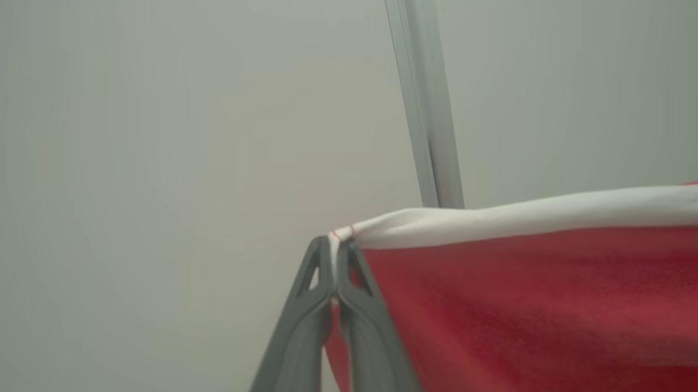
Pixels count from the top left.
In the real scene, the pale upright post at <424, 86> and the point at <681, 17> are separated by 17.5 inches, point to point.
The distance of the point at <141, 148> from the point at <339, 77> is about 9.1 inches.
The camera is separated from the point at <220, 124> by 14.4 inches.
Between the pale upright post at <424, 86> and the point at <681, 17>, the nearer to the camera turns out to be the pale upright post at <424, 86>.
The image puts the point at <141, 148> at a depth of 13.5 inches.
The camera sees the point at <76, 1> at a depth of 12.4 inches.
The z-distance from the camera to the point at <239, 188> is 14.8 inches.
